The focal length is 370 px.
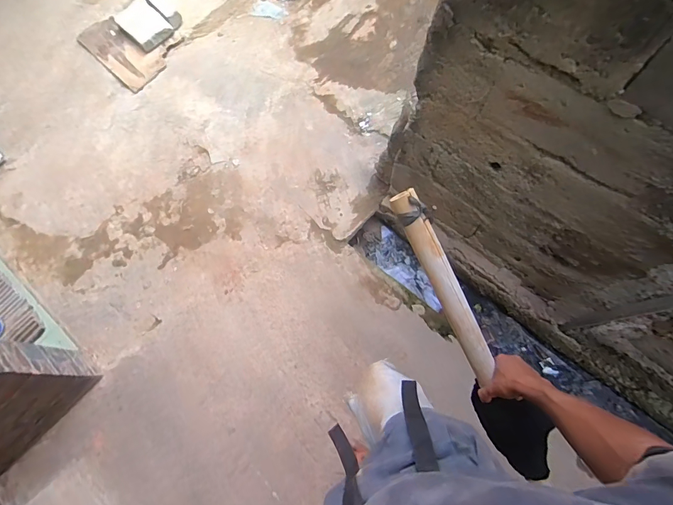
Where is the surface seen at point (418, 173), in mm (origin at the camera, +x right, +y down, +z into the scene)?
(298, -288, 1343)

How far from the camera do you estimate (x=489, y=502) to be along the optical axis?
296 mm

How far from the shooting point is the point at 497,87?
85.0cm

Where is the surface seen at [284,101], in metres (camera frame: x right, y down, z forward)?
(-0.269, -0.777, 1.872)

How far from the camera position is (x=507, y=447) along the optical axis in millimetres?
773

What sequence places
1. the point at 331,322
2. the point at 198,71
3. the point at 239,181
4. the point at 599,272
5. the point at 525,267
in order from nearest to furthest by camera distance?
the point at 599,272 → the point at 525,267 → the point at 331,322 → the point at 239,181 → the point at 198,71

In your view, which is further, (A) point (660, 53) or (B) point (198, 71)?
(B) point (198, 71)

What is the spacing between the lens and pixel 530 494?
0.286 meters

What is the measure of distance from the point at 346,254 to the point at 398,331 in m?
0.391

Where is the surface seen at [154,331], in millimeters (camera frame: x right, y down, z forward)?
(-756, 326, 1514)

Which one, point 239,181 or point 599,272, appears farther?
point 239,181

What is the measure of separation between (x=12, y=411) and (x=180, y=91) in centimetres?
156.8

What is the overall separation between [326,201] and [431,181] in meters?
0.519

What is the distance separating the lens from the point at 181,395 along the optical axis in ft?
4.609

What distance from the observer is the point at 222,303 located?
1.548 m

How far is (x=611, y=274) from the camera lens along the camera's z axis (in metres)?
1.099

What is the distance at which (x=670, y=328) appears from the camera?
1.090 metres

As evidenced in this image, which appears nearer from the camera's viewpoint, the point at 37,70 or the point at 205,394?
the point at 205,394

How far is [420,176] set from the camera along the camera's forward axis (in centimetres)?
135.1

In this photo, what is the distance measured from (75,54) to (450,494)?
102.15 inches

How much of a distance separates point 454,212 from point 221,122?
1.229 meters

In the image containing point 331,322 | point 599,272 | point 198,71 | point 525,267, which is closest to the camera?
point 599,272

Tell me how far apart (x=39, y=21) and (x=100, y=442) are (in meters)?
2.239
